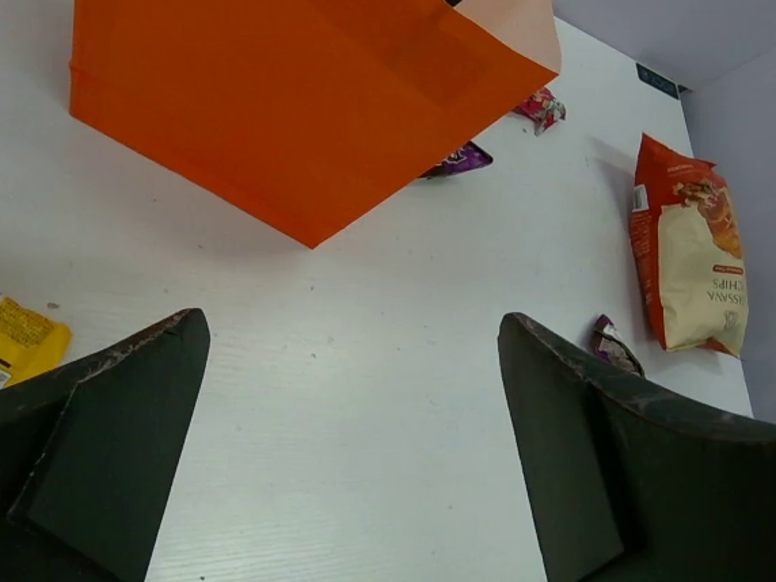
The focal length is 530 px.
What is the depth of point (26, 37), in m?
0.380
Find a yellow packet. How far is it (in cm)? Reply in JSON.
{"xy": [2, 345], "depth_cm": 30.8}
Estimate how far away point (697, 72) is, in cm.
88.1
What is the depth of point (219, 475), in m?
0.365
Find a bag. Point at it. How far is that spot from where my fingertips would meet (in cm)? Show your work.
Where the fingertips would meet: pixel (350, 323), depth ≈ 14.9 cm
Bag: pixel (685, 238), depth ≈ 62.6 cm
Ahead = object depth − fingertip depth = 62.6 − 14.9 = 47.7 cm
Right of the fingertips ≈ 38.0 cm
Down from the fingertips ≈ -4.6 cm
Straight-line distance = √(ahead² + right² + down²) = √(47.7² + 38.0² + (-4.6)²) = 61.2 cm
